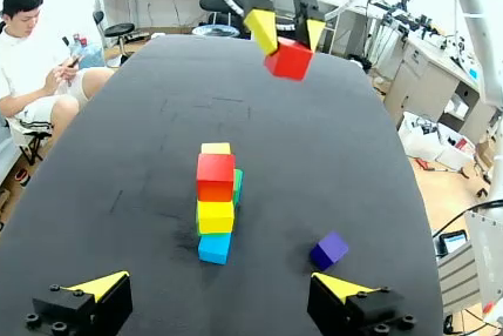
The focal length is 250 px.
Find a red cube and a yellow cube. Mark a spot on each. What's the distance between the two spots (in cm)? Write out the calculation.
Red cube: pixel (213, 166), depth ~ 20.7 cm
Yellow cube: pixel (213, 215), depth ~ 21.4 cm
Gap in the image plane ~ 4.2 cm
Depth gap = 21.4 - 20.7 = 0.7 cm
Total distance = sqrt(gap in the image plane**2 + depth gap**2) = sqrt(4.2**2 + 0.7**2) = 4.3 cm
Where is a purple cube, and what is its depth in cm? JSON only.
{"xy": [328, 252], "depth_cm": 25.4}
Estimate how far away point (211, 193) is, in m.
0.208
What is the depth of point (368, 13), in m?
1.730
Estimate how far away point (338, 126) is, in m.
0.437
